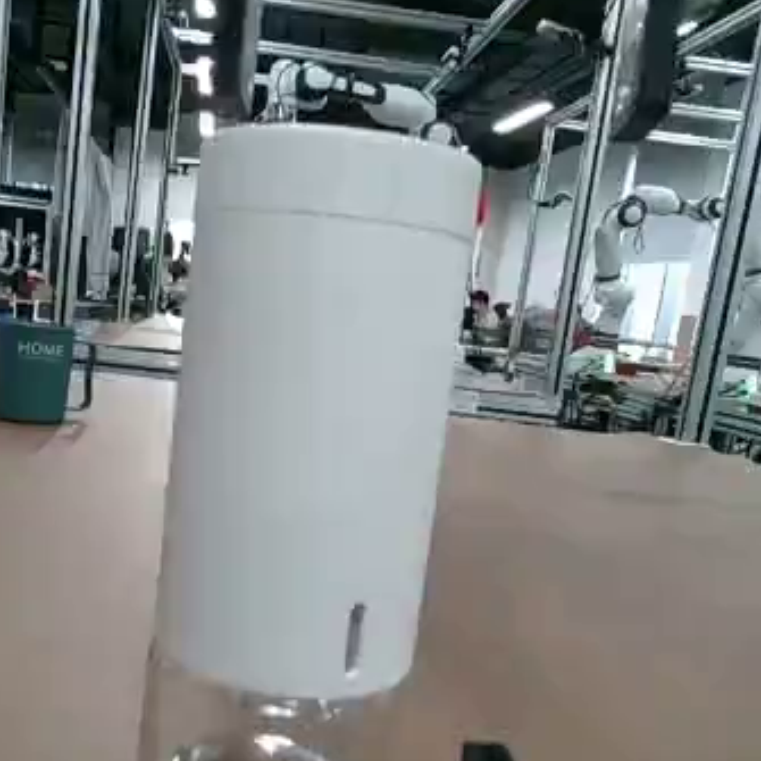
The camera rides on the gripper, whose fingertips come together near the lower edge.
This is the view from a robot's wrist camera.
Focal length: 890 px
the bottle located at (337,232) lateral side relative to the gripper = right
